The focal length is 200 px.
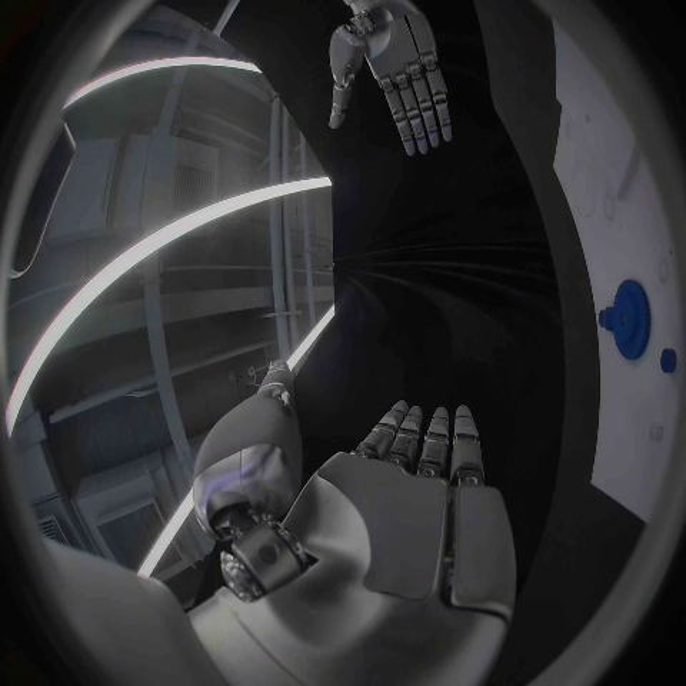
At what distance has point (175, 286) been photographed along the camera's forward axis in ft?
4.976

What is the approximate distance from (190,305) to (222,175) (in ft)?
4.559

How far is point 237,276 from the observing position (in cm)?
198.6

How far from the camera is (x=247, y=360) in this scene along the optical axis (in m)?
2.310

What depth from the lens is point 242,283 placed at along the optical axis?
2.033 metres

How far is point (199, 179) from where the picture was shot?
1.618m

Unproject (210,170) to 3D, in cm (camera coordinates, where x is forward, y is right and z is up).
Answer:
(168.3, -167.0, 171.0)

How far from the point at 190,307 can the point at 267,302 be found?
0.881 meters

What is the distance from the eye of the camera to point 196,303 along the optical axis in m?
1.627

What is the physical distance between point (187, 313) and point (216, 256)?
593 mm

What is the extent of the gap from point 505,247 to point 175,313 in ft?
8.561

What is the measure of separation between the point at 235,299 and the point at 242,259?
40.8 centimetres

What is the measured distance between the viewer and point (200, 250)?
1.660 meters

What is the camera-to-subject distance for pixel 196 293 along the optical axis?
1.616m

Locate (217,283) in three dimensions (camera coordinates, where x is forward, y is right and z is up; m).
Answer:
(1.837, -1.416, 0.530)

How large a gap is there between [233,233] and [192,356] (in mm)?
1212

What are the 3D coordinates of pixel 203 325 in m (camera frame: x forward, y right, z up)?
(1.814, -1.581, 0.164)

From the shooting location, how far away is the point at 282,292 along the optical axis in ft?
7.150
